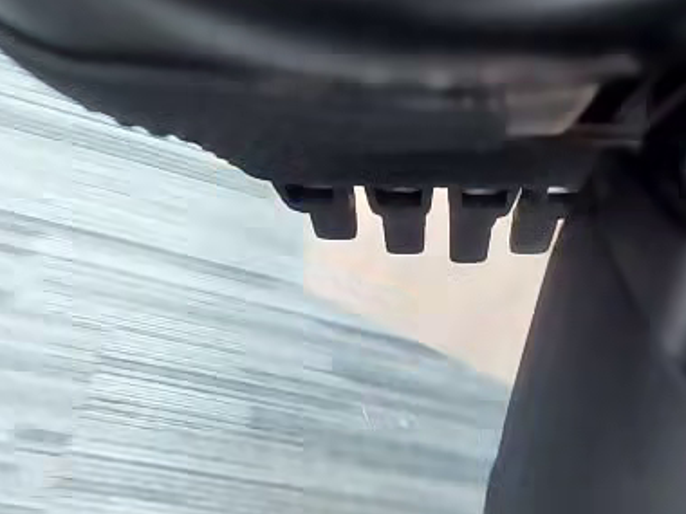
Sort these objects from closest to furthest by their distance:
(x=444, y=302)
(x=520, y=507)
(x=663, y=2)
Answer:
1. (x=663, y=2)
2. (x=520, y=507)
3. (x=444, y=302)

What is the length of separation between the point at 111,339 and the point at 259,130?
0.608 meters

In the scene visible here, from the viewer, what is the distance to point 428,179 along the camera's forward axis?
3.25 inches

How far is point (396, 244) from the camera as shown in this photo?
0.150 m

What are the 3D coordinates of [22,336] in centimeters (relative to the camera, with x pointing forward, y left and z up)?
(60.8, 31.7, -8.4)

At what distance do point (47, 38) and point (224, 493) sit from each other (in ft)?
1.913

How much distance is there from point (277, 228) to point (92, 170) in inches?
8.37

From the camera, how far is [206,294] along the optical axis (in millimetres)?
660

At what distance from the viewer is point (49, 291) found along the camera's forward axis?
2.076 feet

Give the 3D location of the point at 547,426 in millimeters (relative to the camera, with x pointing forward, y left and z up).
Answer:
(58, -23, -20)

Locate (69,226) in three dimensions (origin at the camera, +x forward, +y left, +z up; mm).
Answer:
(670, 295, 30)

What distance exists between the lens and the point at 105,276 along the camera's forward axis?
0.651 meters

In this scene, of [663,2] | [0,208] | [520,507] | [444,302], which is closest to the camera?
[663,2]

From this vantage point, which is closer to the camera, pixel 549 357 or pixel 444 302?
pixel 549 357

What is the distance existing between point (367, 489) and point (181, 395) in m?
0.226

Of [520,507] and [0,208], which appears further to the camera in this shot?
[0,208]

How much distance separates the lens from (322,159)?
7.7 cm

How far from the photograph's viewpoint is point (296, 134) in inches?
2.64

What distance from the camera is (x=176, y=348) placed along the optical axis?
24.67 inches

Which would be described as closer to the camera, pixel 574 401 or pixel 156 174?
pixel 574 401

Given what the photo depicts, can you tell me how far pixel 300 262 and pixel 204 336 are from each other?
144 millimetres

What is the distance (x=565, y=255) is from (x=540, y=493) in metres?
0.028

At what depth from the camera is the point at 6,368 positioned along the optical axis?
59.1cm
